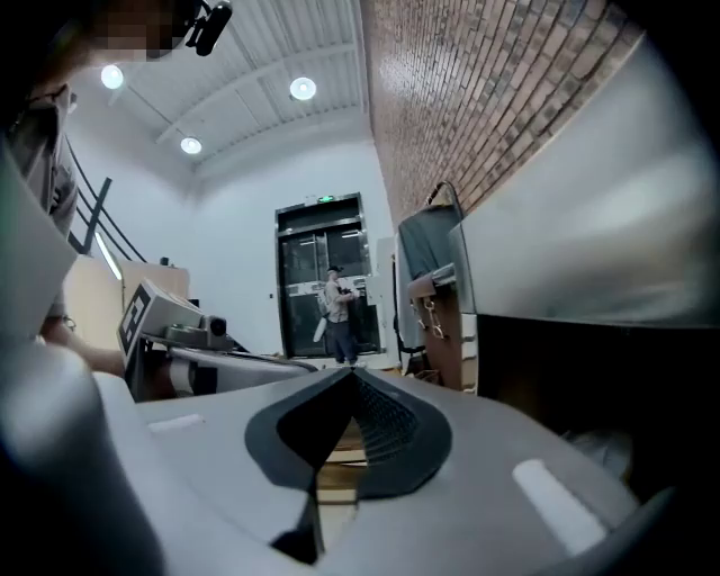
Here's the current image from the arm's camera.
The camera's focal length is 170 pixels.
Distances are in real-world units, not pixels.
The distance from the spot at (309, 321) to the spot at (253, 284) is 1.50 m.
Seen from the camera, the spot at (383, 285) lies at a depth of 2.29 m.
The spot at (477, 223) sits 0.10 m from the camera.
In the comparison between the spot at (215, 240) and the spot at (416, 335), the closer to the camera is the spot at (416, 335).
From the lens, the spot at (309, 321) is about 3.43 m away.
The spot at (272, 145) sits 3.61 m from the camera.
